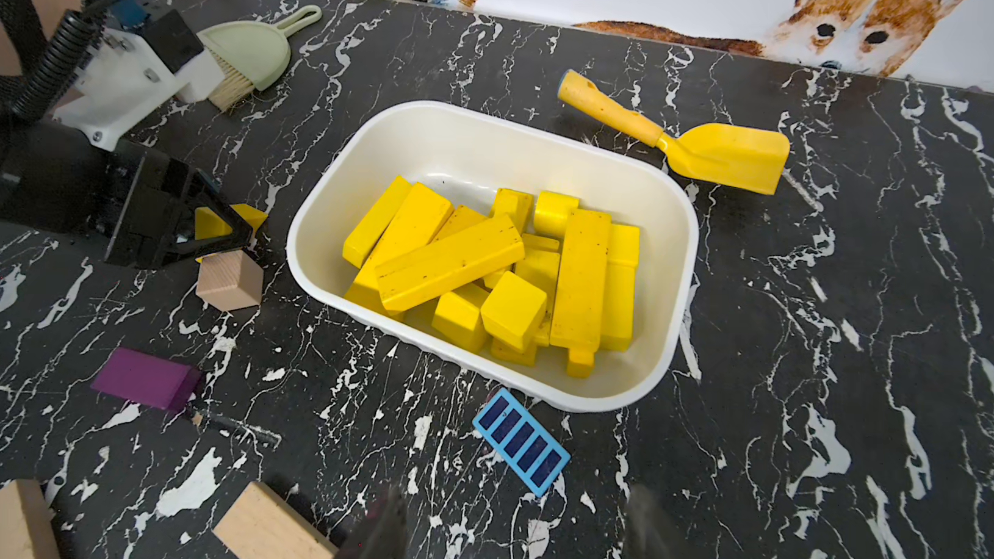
how much the gripper must go left-right, up-down and front-back for touching the white tub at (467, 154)? A rough figure will do. Use a full sentence. Answer: The three-part move needed to put the fingertips on the white tub is 4 centimetres to the left, 2 centimetres up and 27 centimetres forward.
The tan cube at (230, 273) vs. the yellow toy shovel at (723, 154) — which is nearer the gripper? Use a full sentence. Answer: Checking the tan cube at (230, 273) against the yellow toy shovel, the one nearer my gripper is the tan cube.
